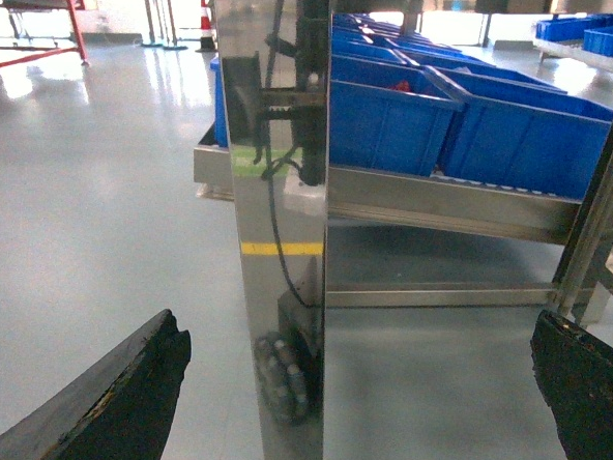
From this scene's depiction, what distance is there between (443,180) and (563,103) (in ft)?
1.793

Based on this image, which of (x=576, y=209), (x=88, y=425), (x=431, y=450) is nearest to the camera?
(x=88, y=425)

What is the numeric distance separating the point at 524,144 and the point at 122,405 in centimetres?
91.6

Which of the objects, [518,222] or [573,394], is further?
[518,222]

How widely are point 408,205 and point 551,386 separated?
0.773 meters

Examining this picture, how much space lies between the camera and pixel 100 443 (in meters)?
0.069

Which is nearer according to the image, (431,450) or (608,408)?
(608,408)

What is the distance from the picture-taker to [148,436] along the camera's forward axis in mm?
83

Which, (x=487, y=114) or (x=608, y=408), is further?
(x=487, y=114)

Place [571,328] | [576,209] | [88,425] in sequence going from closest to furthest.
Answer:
[88,425], [571,328], [576,209]

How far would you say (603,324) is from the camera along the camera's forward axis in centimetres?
90.1

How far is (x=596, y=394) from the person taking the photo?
3.03 inches

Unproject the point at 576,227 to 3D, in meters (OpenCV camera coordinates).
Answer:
(0.544, -0.006, 0.819)

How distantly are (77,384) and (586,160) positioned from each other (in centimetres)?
100.6

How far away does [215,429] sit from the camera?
0.681 meters

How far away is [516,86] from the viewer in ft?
3.542

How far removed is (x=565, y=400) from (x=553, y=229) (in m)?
0.923

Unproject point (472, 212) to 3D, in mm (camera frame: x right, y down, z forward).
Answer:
(344, -36, 853)

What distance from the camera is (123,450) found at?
7.5cm

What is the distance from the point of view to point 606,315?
3.024 feet

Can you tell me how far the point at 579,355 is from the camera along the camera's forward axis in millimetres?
81

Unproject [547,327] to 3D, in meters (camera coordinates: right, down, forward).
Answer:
(0.054, 0.022, 0.091)
